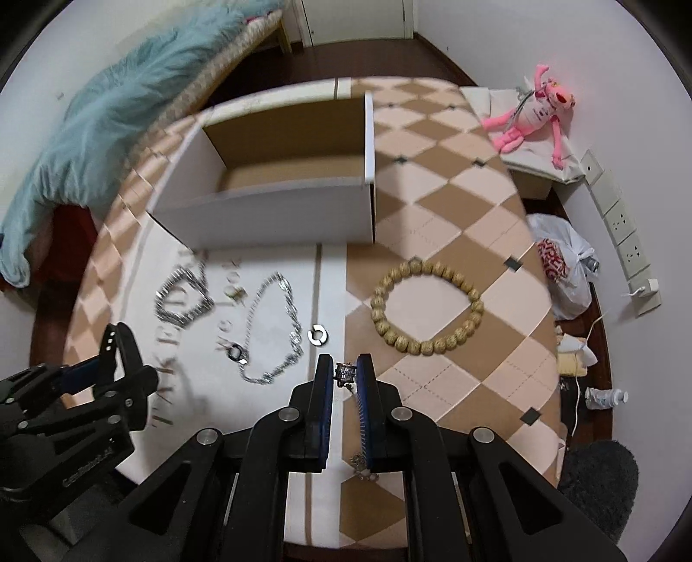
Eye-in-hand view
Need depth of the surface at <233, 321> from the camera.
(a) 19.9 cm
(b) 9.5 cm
a

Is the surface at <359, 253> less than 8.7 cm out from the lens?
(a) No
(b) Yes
a

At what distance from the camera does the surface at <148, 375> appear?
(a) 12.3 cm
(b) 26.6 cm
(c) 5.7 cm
a

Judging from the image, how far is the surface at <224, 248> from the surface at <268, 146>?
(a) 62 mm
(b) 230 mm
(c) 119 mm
c

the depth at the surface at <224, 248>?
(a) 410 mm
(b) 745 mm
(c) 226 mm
c

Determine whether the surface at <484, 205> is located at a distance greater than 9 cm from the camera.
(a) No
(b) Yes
b

